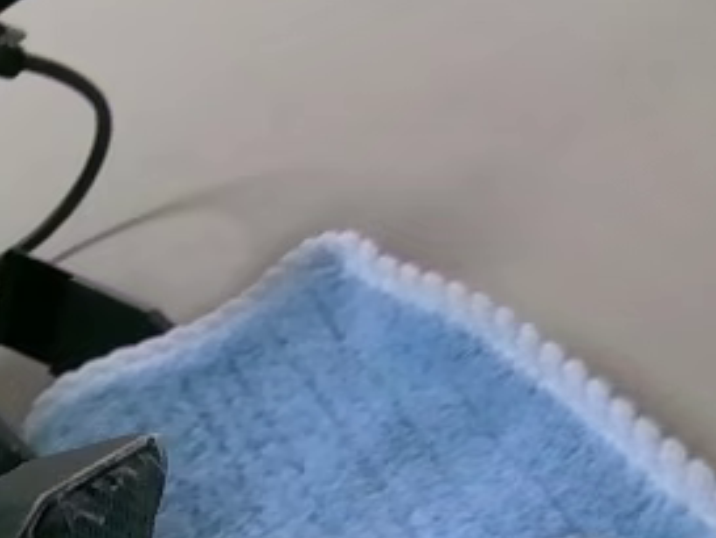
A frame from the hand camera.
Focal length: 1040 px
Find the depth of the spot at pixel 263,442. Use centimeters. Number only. 21.7
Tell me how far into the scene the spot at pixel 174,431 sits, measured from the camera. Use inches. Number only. 9.0
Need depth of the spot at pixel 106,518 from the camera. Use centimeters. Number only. 8.6
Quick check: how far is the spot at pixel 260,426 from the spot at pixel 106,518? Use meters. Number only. 0.135
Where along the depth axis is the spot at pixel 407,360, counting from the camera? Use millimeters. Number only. 215
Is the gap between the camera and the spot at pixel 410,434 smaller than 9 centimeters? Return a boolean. false
